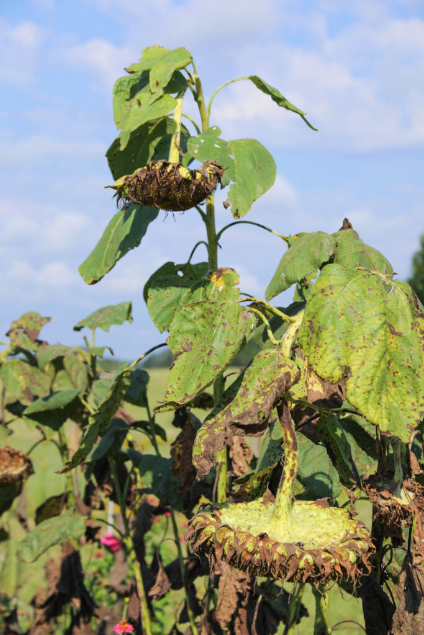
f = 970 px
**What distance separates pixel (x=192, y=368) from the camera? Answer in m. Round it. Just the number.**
1.14

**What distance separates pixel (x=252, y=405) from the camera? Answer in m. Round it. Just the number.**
1.03

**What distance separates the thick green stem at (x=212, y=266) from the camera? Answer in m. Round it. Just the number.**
1.56

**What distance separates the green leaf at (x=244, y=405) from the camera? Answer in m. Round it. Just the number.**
1.04

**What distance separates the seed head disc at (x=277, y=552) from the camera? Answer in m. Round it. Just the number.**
0.96

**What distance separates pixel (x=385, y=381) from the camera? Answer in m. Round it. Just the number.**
1.03

